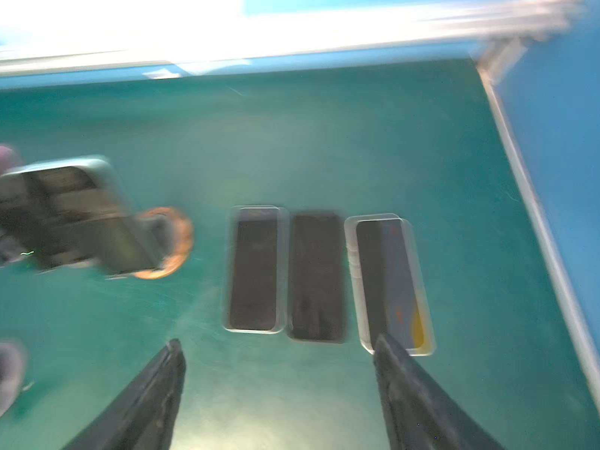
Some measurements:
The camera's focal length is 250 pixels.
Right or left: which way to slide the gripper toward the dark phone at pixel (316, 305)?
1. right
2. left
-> 1
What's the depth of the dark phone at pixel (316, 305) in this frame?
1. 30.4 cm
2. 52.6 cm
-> 1
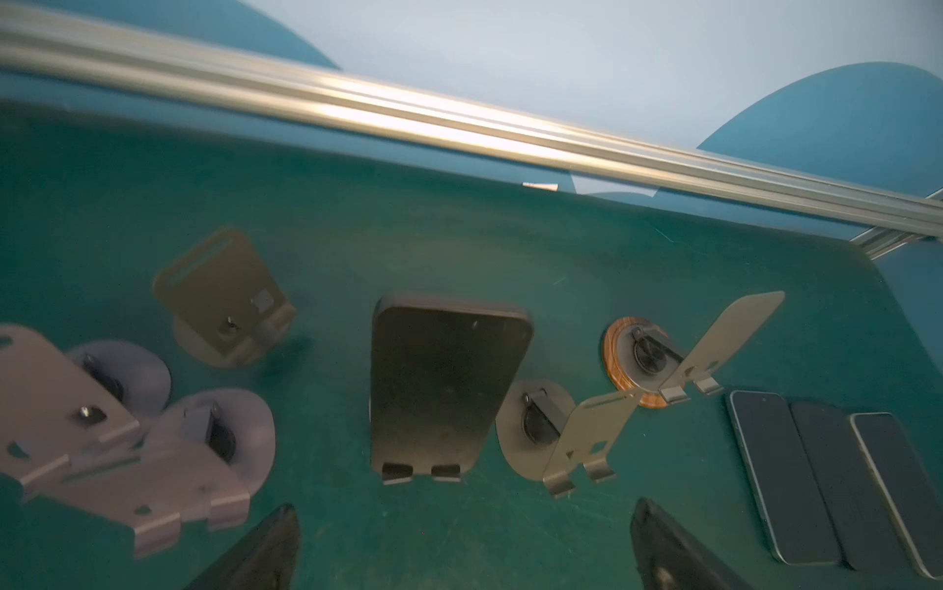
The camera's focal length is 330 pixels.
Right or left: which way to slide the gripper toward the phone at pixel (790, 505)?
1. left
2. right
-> 2
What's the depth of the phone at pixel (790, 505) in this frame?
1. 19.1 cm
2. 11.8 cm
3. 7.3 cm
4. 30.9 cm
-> 4
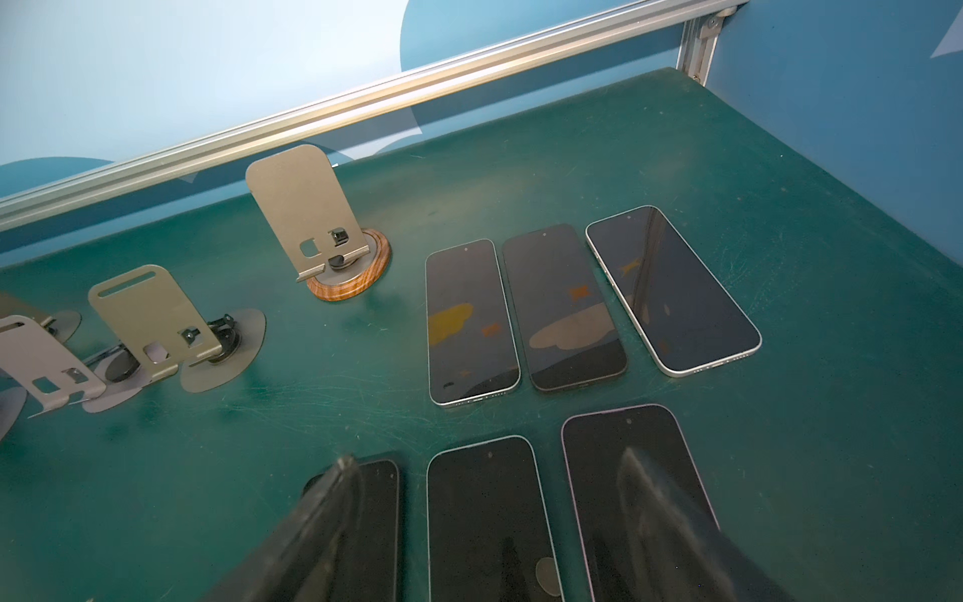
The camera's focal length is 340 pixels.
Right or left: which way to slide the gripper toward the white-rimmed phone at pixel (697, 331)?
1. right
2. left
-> 1
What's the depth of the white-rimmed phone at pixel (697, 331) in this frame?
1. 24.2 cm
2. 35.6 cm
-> 1
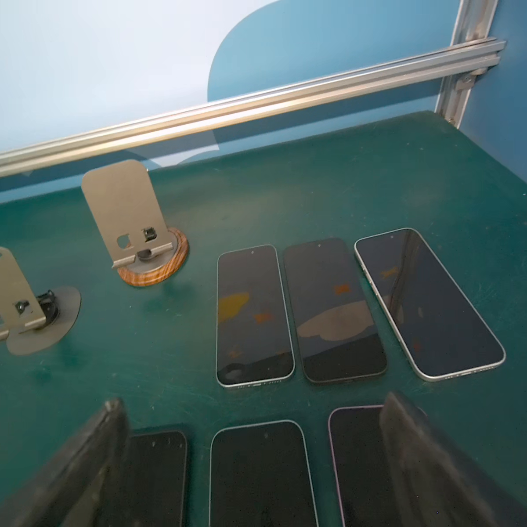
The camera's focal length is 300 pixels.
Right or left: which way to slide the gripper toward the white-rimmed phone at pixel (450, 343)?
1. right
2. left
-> 1
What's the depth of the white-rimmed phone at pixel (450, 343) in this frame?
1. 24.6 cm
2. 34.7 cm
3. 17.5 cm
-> 1
